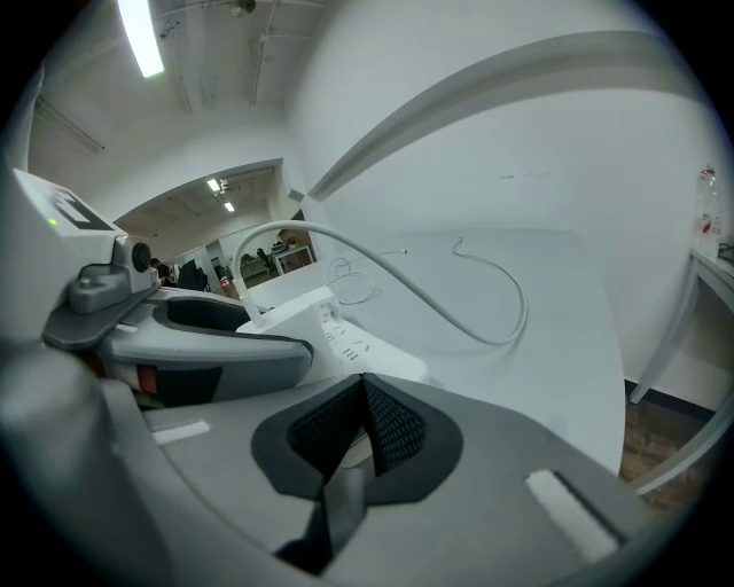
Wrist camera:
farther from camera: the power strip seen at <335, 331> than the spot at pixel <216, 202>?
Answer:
No.
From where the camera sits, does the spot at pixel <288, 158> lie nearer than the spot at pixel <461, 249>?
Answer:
No.
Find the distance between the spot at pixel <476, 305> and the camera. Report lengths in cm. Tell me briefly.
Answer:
22.5cm, roughly.
